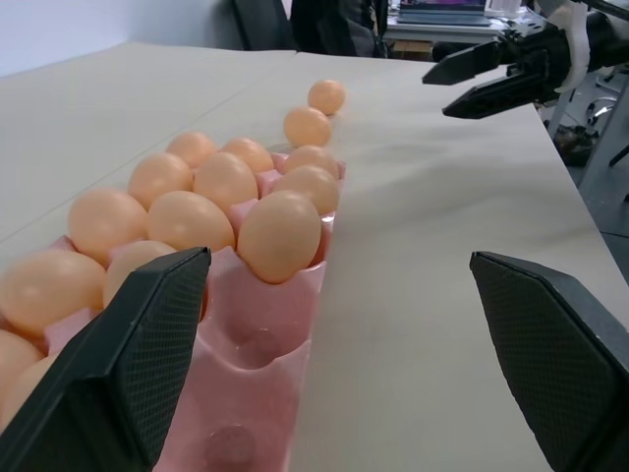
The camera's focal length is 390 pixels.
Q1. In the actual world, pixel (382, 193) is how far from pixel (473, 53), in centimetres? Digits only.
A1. 15.2

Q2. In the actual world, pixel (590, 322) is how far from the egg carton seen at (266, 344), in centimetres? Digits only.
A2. 10.6

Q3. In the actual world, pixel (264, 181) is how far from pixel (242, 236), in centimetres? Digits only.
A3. 5.7

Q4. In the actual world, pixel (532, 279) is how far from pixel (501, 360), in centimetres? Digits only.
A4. 2.4

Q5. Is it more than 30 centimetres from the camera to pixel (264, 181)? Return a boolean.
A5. False

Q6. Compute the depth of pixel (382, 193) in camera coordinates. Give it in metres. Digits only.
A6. 0.287

